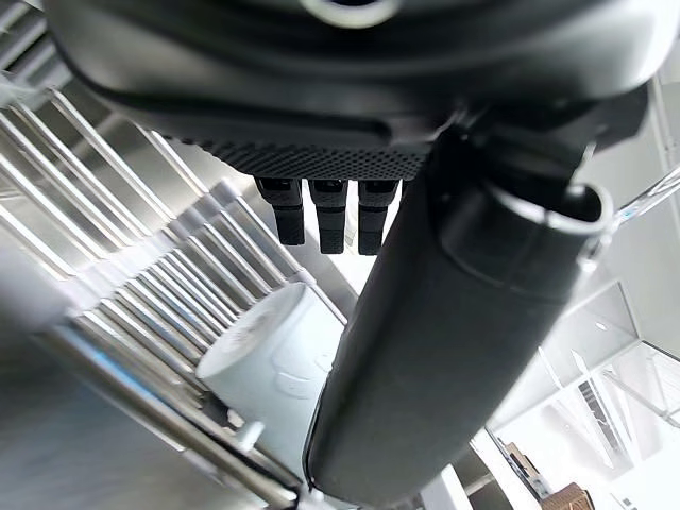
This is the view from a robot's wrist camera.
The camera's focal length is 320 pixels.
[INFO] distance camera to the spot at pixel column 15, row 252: 12.6 centimeters
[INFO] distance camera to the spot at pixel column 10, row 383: 11.9 centimeters
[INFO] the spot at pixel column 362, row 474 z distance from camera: 8.5 centimeters
